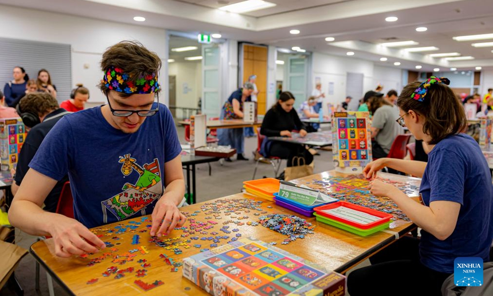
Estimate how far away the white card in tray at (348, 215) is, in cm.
173.1
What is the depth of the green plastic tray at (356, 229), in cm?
165.0
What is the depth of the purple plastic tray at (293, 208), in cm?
190.2
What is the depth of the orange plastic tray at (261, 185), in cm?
223.6
